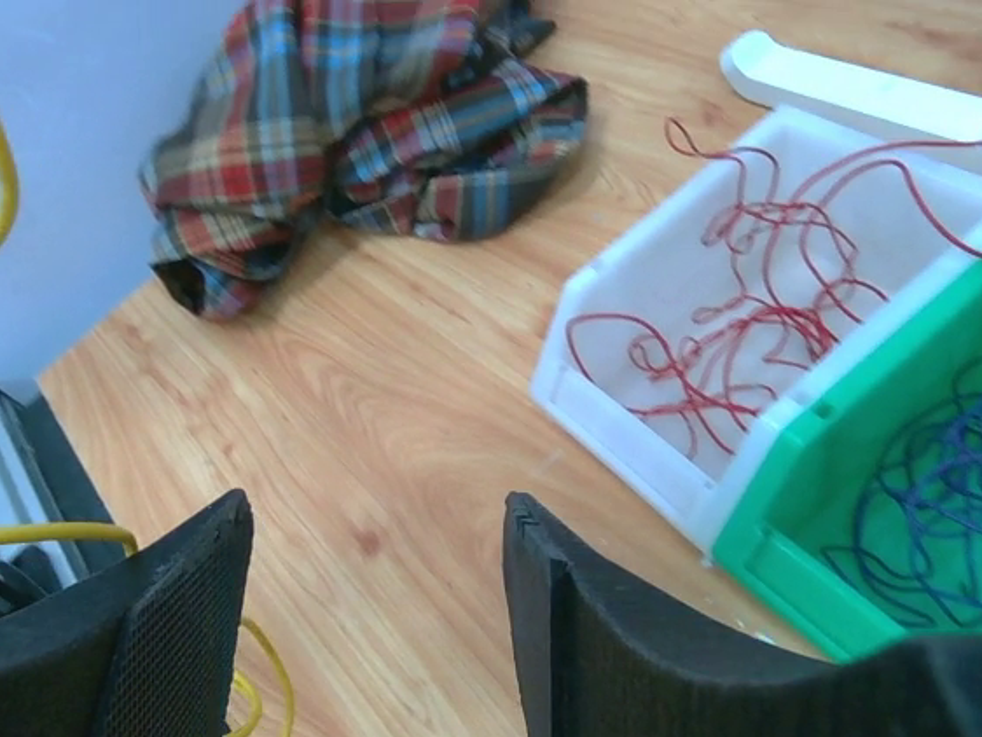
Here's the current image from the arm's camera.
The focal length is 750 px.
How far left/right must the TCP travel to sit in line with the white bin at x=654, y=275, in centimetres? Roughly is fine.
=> Right 12 cm.
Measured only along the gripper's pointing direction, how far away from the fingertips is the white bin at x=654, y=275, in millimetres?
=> 208 mm.
